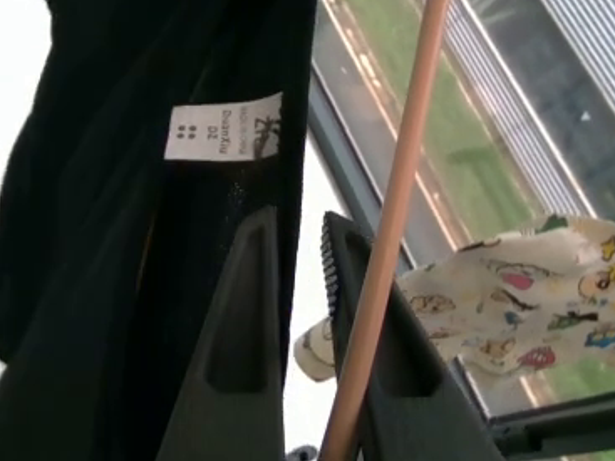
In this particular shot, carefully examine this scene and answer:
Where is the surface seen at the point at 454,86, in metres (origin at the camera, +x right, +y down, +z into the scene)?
(0.376, -0.371, 1.446)

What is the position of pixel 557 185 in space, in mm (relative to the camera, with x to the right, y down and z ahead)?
(561, -102, 1287)

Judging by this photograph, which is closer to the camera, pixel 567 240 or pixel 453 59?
pixel 567 240

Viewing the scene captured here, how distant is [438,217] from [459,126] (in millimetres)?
245

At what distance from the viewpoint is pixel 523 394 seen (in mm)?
1380

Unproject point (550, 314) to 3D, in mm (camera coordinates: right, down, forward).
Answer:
(233, 81, 545)

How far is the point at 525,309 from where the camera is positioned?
0.53 metres

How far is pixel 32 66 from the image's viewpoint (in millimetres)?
1299

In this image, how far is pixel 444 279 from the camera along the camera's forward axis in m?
0.52

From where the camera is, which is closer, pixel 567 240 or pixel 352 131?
pixel 567 240

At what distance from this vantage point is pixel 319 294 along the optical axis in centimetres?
140.3

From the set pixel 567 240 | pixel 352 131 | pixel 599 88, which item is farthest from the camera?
pixel 352 131

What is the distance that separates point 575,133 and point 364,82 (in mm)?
637

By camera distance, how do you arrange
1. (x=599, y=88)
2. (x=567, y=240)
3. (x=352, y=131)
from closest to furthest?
(x=567, y=240) → (x=599, y=88) → (x=352, y=131)

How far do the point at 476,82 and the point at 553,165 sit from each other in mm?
282

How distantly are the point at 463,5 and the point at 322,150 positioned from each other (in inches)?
20.49

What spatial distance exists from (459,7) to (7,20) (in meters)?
1.14

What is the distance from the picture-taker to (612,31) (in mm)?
1178

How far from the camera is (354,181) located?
158.9cm

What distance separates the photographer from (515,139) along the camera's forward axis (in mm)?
1346

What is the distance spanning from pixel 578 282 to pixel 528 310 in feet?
0.18

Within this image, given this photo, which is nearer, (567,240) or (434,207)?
(567,240)

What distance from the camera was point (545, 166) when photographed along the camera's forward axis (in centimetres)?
130.1
